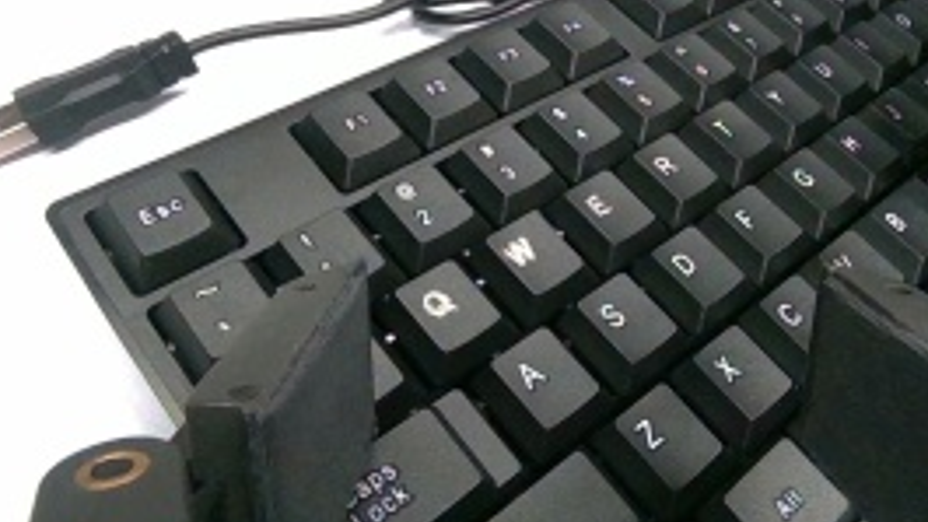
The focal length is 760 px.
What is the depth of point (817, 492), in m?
0.12
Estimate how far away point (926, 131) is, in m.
0.17
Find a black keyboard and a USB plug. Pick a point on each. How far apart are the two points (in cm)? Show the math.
Black keyboard: pixel (600, 180), depth ≈ 14.7 cm
USB plug: pixel (64, 103), depth ≈ 15.0 cm
Difference in the image plane ≈ 10.7 cm
Depth difference = 15.0 − 14.7 = 0.3 cm
Distance = √(difference in the image plane² + depth difference²) = √(10.7² + 0.3²) = 10.7 cm
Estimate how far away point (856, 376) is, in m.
0.09
